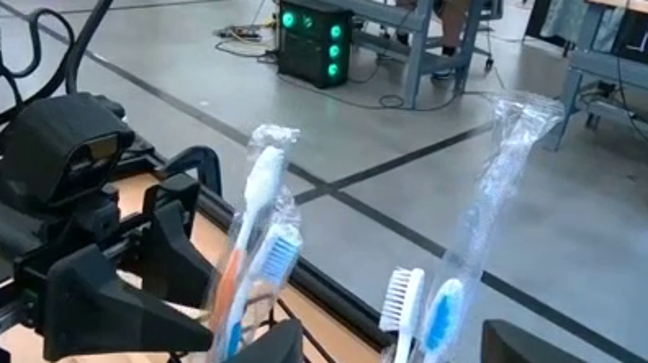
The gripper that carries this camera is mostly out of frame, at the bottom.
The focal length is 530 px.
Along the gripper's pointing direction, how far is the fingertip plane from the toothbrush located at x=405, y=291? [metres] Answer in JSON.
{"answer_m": 0.128}
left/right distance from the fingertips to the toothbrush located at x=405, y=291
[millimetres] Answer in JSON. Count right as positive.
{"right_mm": 15}
